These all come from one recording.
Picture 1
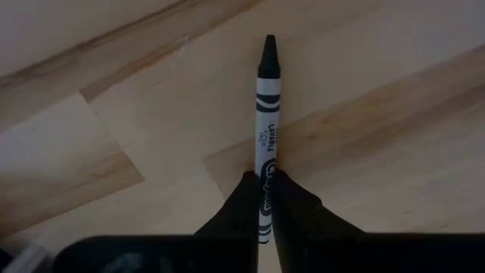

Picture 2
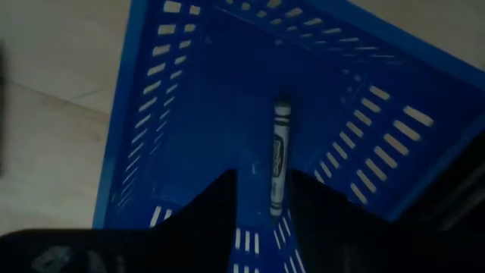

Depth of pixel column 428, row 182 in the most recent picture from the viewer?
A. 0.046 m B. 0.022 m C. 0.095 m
C. 0.095 m
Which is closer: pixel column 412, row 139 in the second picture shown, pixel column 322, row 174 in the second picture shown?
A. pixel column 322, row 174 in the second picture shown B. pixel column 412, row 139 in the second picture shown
B. pixel column 412, row 139 in the second picture shown
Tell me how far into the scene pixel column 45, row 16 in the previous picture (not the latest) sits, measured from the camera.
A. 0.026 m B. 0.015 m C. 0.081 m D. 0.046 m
C. 0.081 m
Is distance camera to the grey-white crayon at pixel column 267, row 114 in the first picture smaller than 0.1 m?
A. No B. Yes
B. Yes
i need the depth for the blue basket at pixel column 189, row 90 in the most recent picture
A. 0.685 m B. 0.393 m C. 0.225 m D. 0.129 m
D. 0.129 m
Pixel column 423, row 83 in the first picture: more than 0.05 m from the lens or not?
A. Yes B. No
A. Yes
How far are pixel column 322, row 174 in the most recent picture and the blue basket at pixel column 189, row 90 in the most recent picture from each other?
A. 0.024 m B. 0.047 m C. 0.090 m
C. 0.090 m
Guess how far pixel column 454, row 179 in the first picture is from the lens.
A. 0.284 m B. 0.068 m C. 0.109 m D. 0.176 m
C. 0.109 m
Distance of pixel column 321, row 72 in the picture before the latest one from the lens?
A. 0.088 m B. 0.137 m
A. 0.088 m
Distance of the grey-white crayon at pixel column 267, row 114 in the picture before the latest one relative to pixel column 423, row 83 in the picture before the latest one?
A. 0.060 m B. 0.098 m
A. 0.060 m
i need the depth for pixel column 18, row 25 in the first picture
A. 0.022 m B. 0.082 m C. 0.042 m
B. 0.082 m
